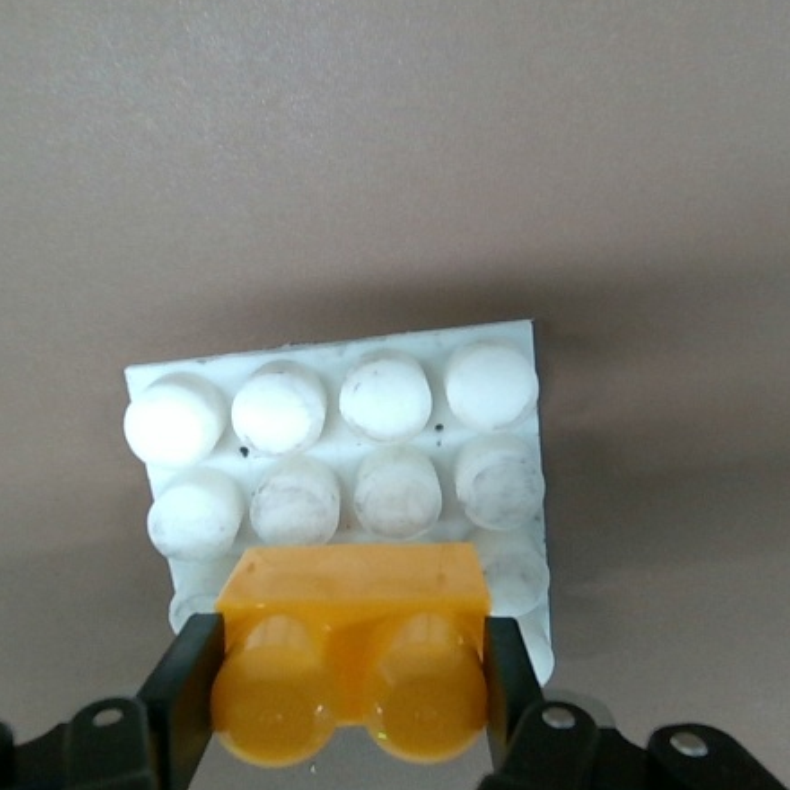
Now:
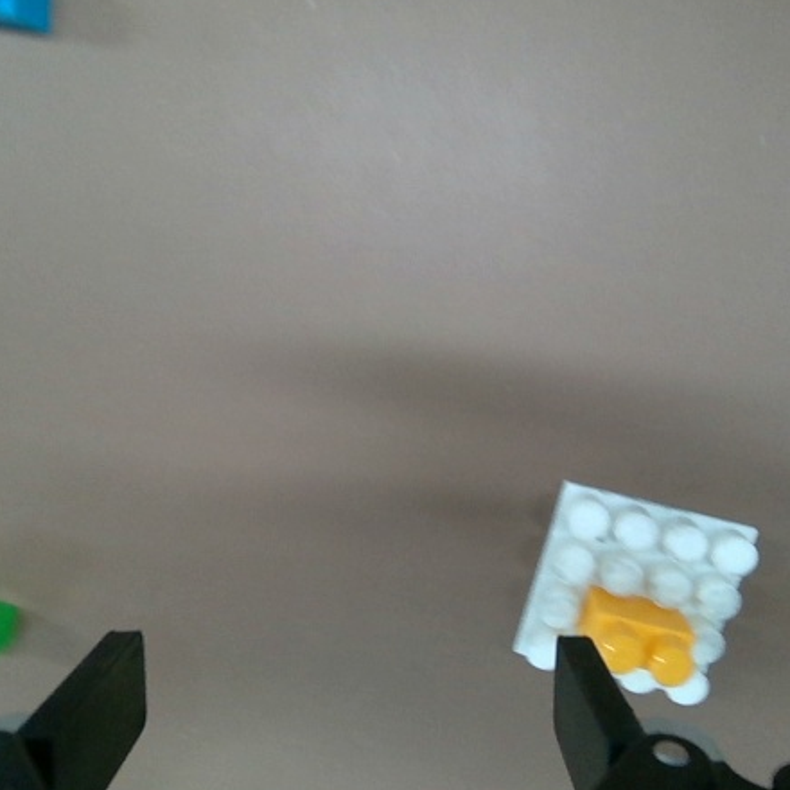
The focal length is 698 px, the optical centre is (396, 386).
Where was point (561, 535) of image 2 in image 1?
[160, 470]
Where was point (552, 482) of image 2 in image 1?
[102, 371]
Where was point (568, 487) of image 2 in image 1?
[135, 379]
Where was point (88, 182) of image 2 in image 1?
out of view
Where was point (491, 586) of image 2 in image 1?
[92, 604]
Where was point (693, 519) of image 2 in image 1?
[395, 346]
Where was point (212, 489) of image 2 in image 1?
out of view
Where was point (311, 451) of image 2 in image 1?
out of view
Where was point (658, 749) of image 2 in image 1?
on the gripper
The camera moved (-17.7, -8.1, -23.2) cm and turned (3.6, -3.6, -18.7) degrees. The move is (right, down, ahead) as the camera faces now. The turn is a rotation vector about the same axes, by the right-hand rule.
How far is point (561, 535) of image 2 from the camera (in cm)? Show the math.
In image 1: (160, 470)
Lens distortion: small
Corrected for the turn = (160, 470) rotated by (-3.6, 3.6, 18.7) degrees = (185, 440)
Parallax in x = 185 - 561 = -376 px
Pixels from centre = 185 - 396 = -211 px
Depth = (focal length * move right - pixels from centre * move ahead) / parallax = (698 * (-17.7) - (-211) * (-23.2)) / (-376) = (-12354.6 - 4895.2) / (-376) = -17249.8 / (-376) = 45.9 cm
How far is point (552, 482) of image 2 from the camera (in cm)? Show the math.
In image 1: (102, 371)
Lens distortion: small
Corrected for the turn = (102, 371) rotated by (-3.6, 3.6, 18.7) degrees = (165, 330)
Parallax in x = 165 - 552 = -387 px
Pixels from centre = 165 - 396 = -231 px
Depth = (focal length * move right - pixels from centre * move ahead) / parallax = (698 * (-17.7) - (-231) * (-23.2)) / (-387) = (-12354.6 - 5359.2) / (-387) = -17713.8 / (-387) = 45.8 cm
